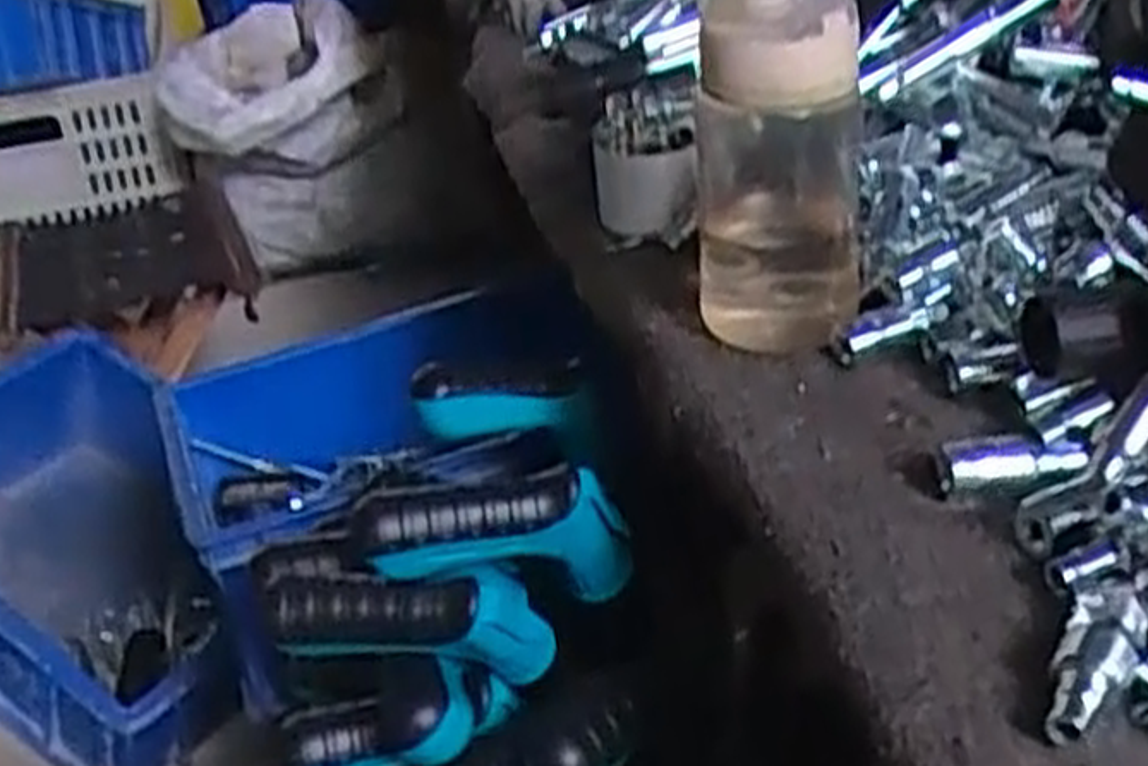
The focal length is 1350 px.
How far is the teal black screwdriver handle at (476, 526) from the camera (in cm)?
63.9
